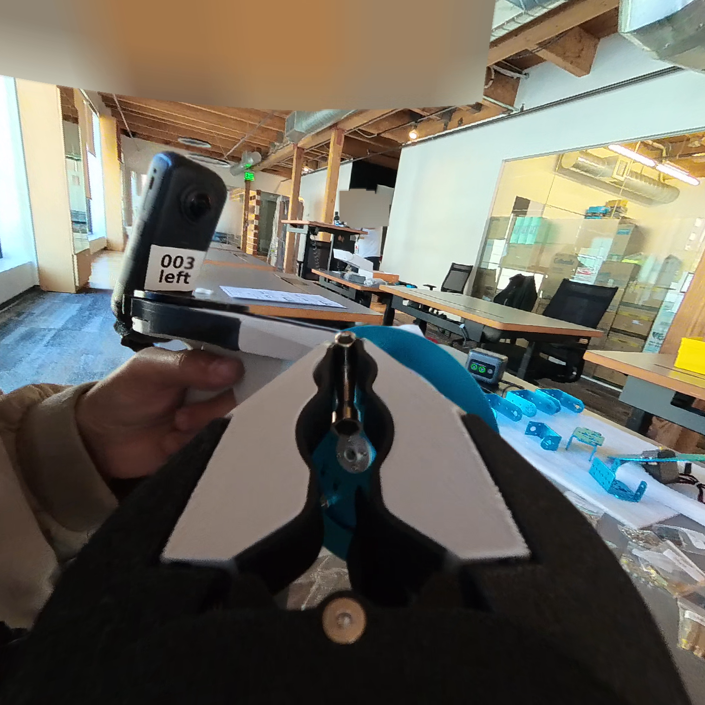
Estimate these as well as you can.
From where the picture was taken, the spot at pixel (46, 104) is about 3.76 m away.
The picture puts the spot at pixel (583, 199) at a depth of 4.50 m.
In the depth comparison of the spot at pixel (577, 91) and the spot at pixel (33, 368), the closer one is the spot at pixel (33, 368).
